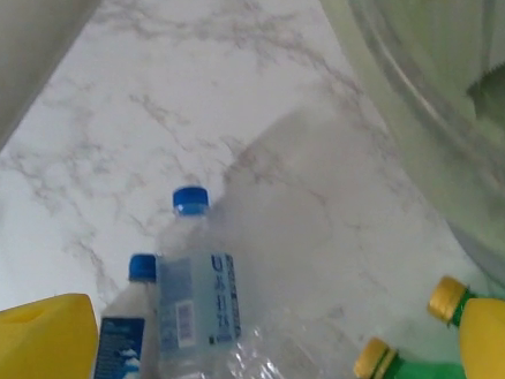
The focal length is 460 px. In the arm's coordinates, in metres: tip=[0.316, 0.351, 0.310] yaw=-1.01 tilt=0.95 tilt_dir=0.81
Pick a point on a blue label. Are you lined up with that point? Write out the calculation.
Blue label: pixel (200, 305)
Spot straight below the gripper: (399, 361)
Offset right in the image ≈ -0.141 m
Offset up in the image ≈ 0.038 m
Image right, in the arm's axes = (cos(yaw), sin(yaw)) = (cos(-1.01), sin(-1.01)) = (0.532, -0.847)
Image up, in the arm's axes = (-sin(yaw), cos(yaw)) = (0.847, 0.532)
Move = offset right × image right + offset up × image up = -0.141 × (0.532, -0.847) + 0.038 × (0.847, 0.532) = (-0.043, 0.140) m
Goal = tip + move = (0.316, 0.351) + (-0.043, 0.140) = (0.273, 0.491) m
Distance to move = √((-0.043)² + 0.140²) = 0.146 m
Lined up (within 0.02 m)? 0.146 ≥ 0.02, so no
